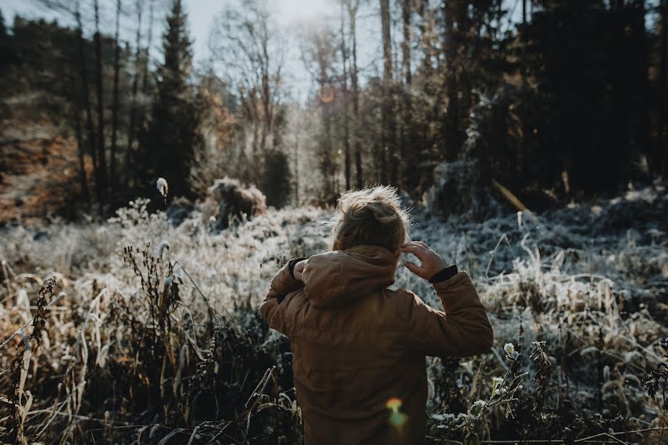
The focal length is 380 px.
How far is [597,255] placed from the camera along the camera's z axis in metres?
4.26

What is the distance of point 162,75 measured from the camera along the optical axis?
51.6 ft

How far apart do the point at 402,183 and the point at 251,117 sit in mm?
9650

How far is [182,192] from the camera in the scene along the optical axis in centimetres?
1327

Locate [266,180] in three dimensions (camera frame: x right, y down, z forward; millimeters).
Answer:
(-2239, -1376, 12400)

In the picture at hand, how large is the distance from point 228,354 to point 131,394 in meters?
0.54

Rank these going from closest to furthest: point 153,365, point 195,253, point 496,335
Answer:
point 153,365, point 496,335, point 195,253

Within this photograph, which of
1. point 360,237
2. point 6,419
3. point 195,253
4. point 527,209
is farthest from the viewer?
point 527,209

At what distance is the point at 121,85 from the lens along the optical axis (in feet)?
59.2

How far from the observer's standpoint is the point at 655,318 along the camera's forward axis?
3217 millimetres

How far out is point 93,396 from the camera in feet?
7.16

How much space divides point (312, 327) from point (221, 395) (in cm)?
115

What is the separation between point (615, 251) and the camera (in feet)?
14.5

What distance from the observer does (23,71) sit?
1676 cm

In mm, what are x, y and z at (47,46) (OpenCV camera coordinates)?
(-11966, -7340, 15681)

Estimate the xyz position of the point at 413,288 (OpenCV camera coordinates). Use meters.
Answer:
(0.69, 0.57, 3.28)

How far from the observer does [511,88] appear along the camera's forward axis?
6719 millimetres

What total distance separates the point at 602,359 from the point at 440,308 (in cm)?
110

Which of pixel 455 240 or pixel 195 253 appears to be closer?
pixel 195 253

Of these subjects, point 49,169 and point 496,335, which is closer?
point 496,335

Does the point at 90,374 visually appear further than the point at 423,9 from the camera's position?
No

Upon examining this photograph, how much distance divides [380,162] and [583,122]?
5.51 metres

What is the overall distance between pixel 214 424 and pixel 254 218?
631 centimetres
